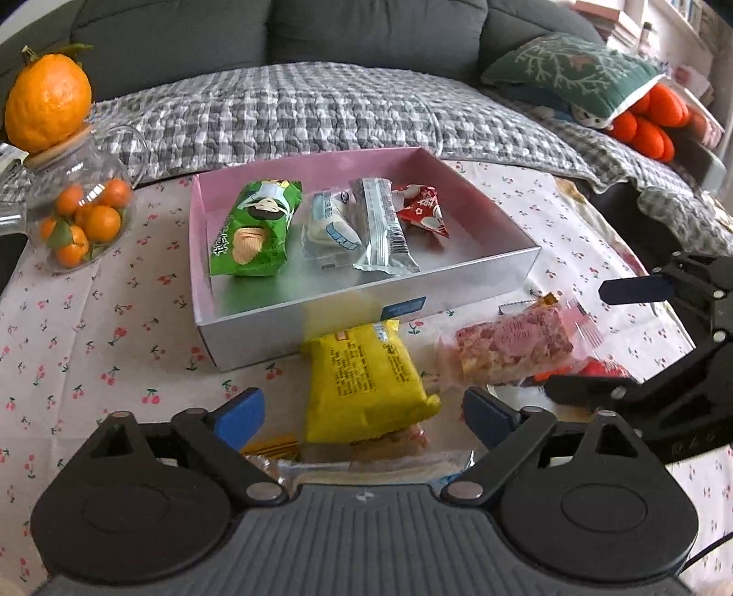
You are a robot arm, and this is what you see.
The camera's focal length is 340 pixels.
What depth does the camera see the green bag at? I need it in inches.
9.2 in.

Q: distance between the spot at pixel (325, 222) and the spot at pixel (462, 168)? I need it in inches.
9.8 in.

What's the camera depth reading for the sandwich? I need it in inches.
I don't see a sandwich.

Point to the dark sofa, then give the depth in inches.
(367, 27), 24.5 in

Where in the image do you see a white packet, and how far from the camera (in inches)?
(328, 224), 10.3 in

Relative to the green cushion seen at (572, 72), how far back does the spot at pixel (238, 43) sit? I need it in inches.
3.3 in.

